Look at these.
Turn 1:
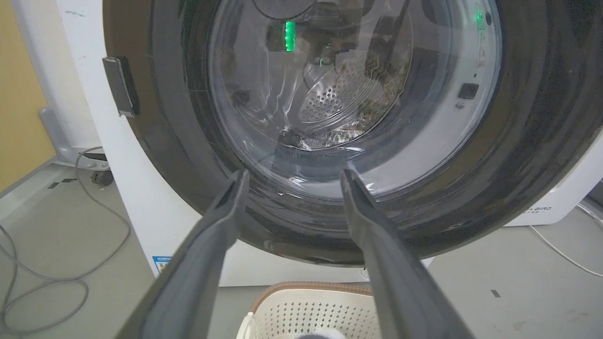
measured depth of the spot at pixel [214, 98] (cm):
28.9
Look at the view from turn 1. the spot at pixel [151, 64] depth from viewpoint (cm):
23.2
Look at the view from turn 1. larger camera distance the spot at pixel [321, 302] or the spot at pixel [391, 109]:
spot at pixel [321, 302]
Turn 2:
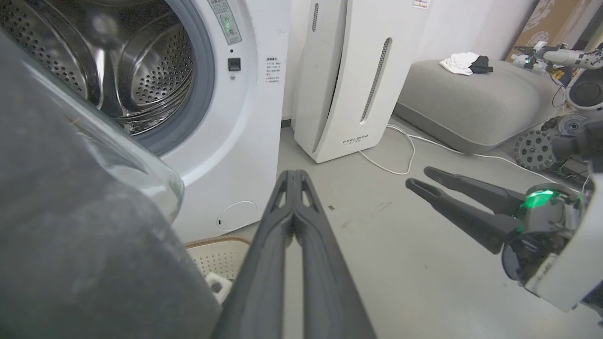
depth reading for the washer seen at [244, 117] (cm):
46.2
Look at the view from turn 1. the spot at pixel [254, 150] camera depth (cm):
34.5
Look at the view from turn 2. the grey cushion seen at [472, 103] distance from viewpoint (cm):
97.7
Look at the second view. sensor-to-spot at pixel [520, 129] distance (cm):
107.0
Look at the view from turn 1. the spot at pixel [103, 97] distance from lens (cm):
26.1
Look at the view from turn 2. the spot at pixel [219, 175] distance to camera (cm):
51.2
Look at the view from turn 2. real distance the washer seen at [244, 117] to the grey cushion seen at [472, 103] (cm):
101.1
